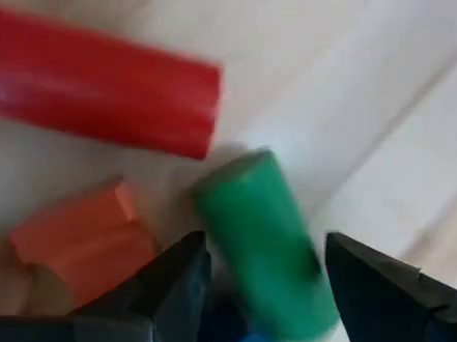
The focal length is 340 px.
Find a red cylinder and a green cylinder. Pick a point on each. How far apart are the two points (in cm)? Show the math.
Red cylinder: pixel (59, 77), depth ~ 8.2 cm
Green cylinder: pixel (244, 197), depth ~ 9.9 cm
Offset in the image plane ~ 5.5 cm
Depth offset = 9.9 - 8.2 = 1.7 cm
Distance = sqrt(offset in the image plane**2 + depth offset**2) = sqrt(5.5**2 + 1.7**2) = 5.8 cm
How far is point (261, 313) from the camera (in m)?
0.106
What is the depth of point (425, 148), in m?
0.139
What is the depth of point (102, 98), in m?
0.085
